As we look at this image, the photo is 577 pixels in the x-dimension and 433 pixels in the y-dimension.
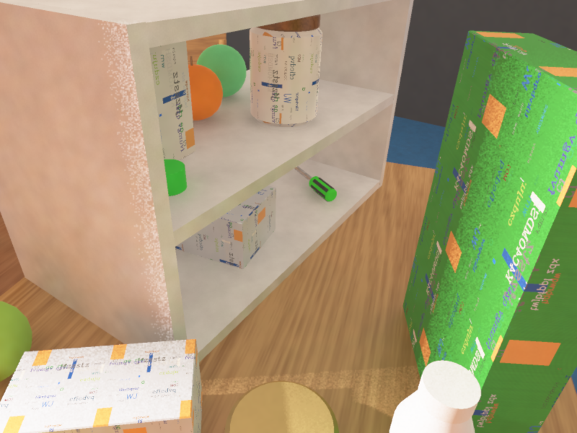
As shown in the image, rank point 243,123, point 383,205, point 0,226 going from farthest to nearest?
point 0,226, point 383,205, point 243,123

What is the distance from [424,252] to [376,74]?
330mm

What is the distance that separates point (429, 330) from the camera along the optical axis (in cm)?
38.3

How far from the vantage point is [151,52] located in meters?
0.349

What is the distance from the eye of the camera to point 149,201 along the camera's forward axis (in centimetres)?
29.3

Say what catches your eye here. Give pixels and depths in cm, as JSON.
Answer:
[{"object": "jar", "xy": [285, 71], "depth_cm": 46.7}, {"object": "screwdriver", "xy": [319, 185], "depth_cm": 64.9}, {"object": "ball", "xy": [225, 67], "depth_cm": 54.9}]

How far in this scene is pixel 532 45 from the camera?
11.23 inches

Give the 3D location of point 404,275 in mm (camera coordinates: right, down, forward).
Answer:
(141, 72, 529)

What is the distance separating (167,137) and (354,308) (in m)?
0.265

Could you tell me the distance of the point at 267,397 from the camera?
0.341 meters

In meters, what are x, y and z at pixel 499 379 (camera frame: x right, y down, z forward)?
(0.130, 0.101, 0.267)

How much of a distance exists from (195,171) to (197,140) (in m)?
0.074

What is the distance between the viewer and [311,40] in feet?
1.510

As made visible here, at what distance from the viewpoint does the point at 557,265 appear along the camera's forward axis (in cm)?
21.9

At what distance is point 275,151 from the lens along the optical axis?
1.464 ft

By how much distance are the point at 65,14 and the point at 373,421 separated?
37.2 centimetres

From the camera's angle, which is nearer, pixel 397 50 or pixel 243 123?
pixel 243 123

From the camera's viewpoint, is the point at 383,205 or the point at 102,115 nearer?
the point at 102,115
